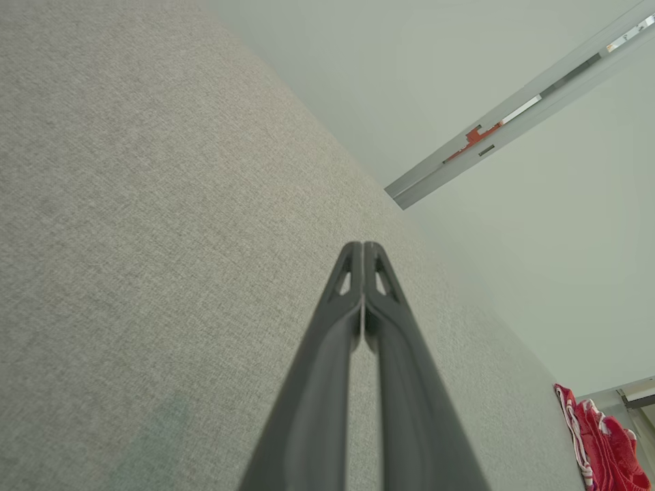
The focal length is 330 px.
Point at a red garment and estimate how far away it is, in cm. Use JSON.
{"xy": [605, 442], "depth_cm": 51.3}
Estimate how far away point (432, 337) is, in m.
0.34
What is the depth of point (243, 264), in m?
0.22
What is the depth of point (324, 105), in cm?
72.0
